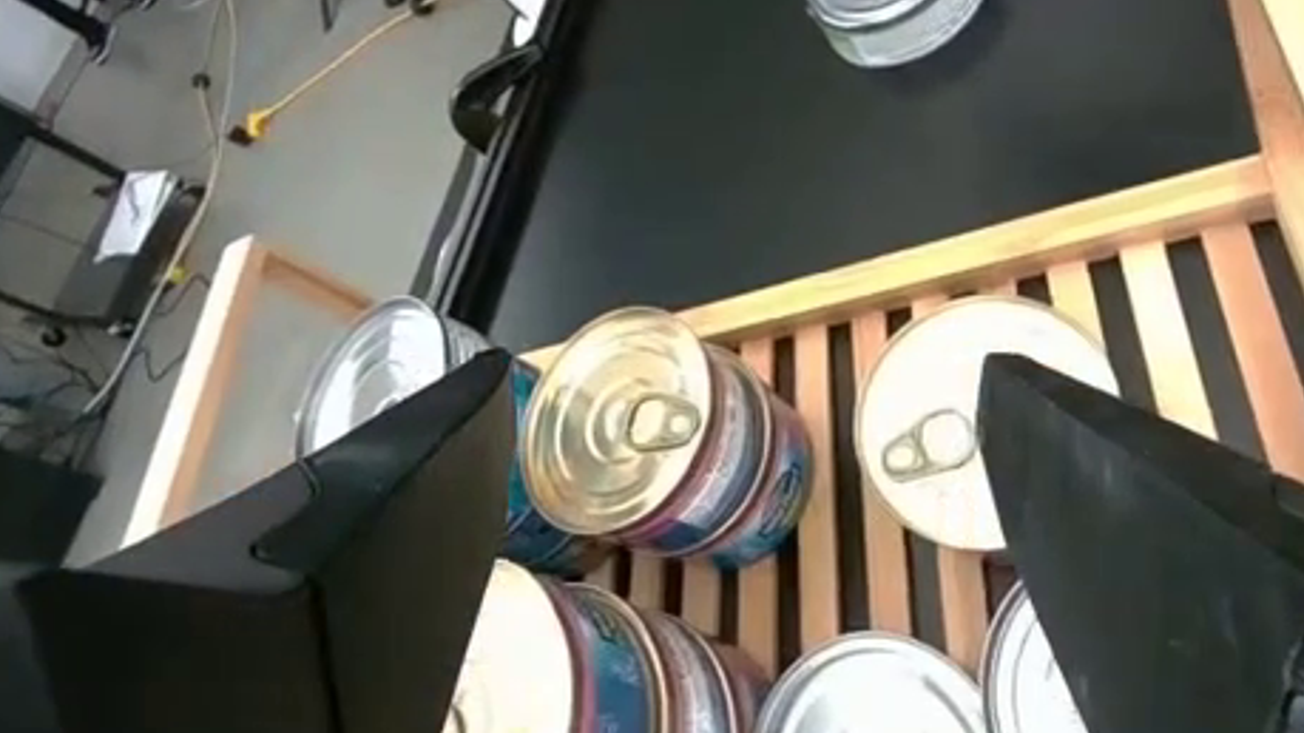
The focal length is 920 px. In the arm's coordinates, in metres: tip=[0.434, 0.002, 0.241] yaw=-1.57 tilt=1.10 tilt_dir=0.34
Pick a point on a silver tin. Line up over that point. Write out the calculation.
Silver tin: pixel (1038, 697)
Spot straight below the gripper: (1137, 723)
Offset right in the image ≈ -0.012 m
Offset up in the image ≈ -0.002 m
Image right, in the arm's axes = (cos(yaw), sin(yaw)) = (cos(-1.57), sin(-1.57)) = (0.001, -1.000)
Image up, in the arm's axes = (-sin(yaw), cos(yaw)) = (1.000, 0.001)
Move = offset right × image right + offset up × image up = -0.012 × (0.001, -1.000) + (-0.002) × (1.000, 0.001) = (-0.002, 0.012) m
Target = tip + move = (0.434, 0.002) + (-0.002, 0.012) = (0.432, 0.014) m
Distance to move = √((-0.002)² + 0.012²) = 0.012 m
Already lined up (within 0.02 m)? 0.012 < 0.02, so yes
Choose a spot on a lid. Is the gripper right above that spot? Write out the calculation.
Lid: pixel (876, 694)
Spot straight below the gripper: (1137, 723)
Offset right in the image ≈ -0.058 m
Offset up in the image ≈ 0.005 m
Image right, in the arm's axes = (cos(yaw), sin(yaw)) = (cos(-1.57), sin(-1.57)) = (0.001, -1.000)
Image up, in the arm's axes = (-sin(yaw), cos(yaw)) = (1.000, 0.001)
Move = offset right × image right + offset up × image up = -0.058 × (0.001, -1.000) + 0.005 × (1.000, 0.001) = (0.005, 0.058) m
Target = tip + move = (0.434, 0.002) + (0.005, 0.058) = (0.439, 0.060) m
Distance to move = √(0.005² + 0.058²) = 0.058 m
Lined up (within 0.02 m)? 0.058 ≥ 0.02, so no
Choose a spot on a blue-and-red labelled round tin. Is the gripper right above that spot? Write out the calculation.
Blue-and-red labelled round tin: pixel (617, 677)
Spot straight below the gripper: (1137, 723)
Offset right in the image ≈ -0.114 m
Offset up in the image ≈ 0.008 m
Image right, in the arm's axes = (cos(yaw), sin(yaw)) = (cos(-1.57), sin(-1.57)) = (0.001, -1.000)
Image up, in the arm's axes = (-sin(yaw), cos(yaw)) = (1.000, 0.001)
Move = offset right × image right + offset up × image up = -0.114 × (0.001, -1.000) + 0.008 × (1.000, 0.001) = (0.008, 0.114) m
Target = tip + move = (0.434, 0.002) + (0.008, 0.114) = (0.442, 0.116) m
Distance to move = √(0.008² + 0.114²) = 0.114 m
Lined up (within 0.02 m)? 0.114 ≥ 0.02, so no
